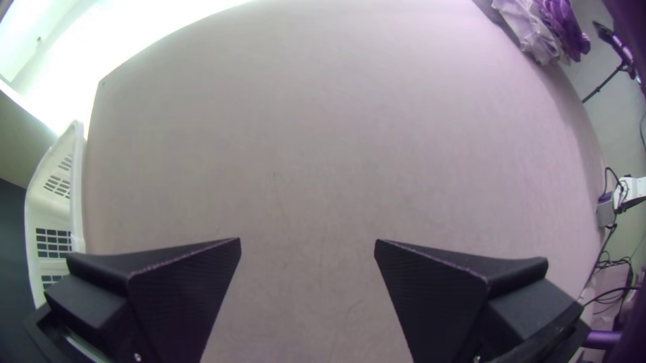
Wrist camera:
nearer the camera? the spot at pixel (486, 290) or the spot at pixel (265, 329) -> spot at pixel (486, 290)
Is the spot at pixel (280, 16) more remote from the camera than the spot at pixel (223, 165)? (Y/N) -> Y
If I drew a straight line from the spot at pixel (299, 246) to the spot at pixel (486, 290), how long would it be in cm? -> 17.5
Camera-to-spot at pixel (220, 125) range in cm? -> 24.3
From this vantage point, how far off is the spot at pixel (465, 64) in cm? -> 26.5
